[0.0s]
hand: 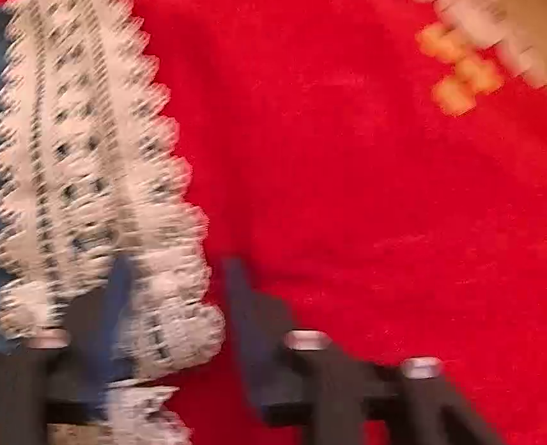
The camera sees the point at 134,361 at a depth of 10 cm.
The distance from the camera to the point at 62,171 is 12 cm.
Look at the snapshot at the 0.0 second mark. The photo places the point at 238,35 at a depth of 16 cm.
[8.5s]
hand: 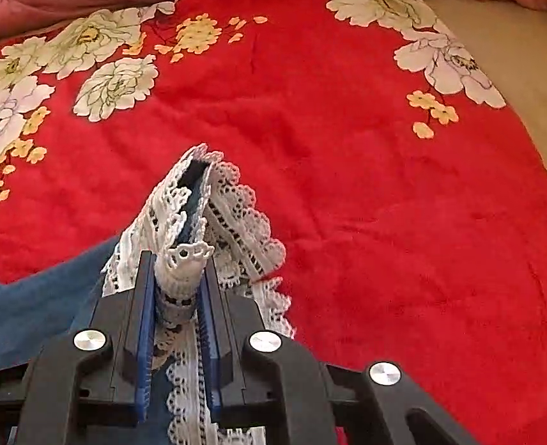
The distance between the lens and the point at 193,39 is 42 cm.
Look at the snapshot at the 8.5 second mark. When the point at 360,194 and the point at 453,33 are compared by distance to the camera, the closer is the point at 360,194.
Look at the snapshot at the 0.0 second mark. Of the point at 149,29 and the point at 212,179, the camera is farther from the point at 149,29.
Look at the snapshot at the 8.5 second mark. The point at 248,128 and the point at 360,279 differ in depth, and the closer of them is the point at 360,279.
